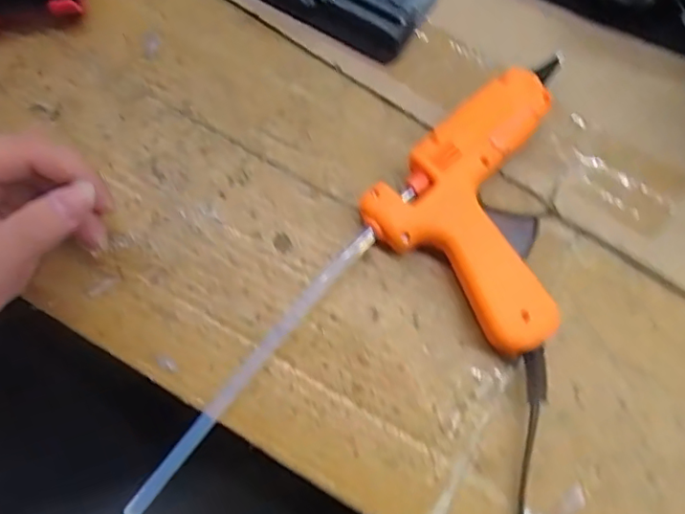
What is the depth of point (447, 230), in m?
0.290
